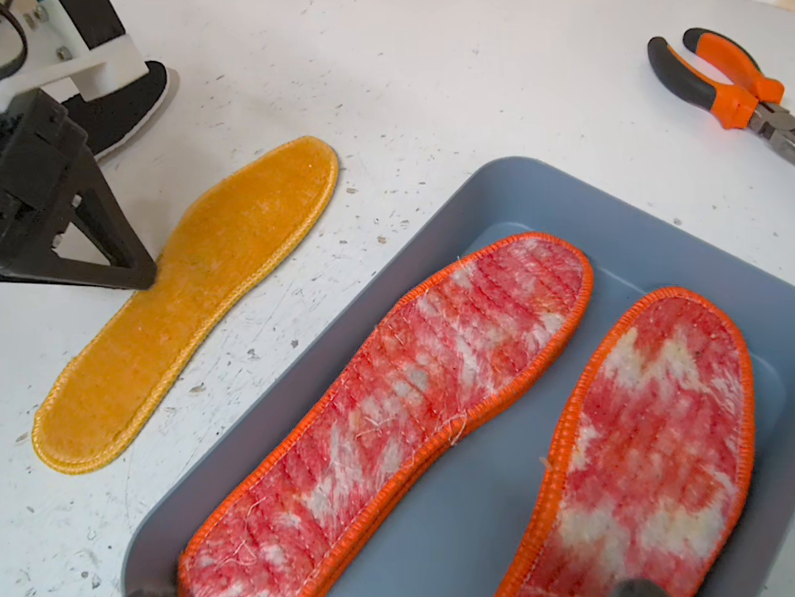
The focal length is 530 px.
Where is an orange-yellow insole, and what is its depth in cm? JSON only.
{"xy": [255, 214], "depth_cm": 34.1}
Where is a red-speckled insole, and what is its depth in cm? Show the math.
Pixel: (476, 332)
Edge pixels: (329, 388), (419, 474)
Apparent span = √((419 − 329)² + (474 − 388)²) = 124 px
True span ≈ 5.6 cm
Depth = focal length × true span / apparent span = 530 × 5.6 / 124 = 23.9 cm
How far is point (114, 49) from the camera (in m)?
0.300
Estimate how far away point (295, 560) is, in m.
0.217
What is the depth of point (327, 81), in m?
0.412
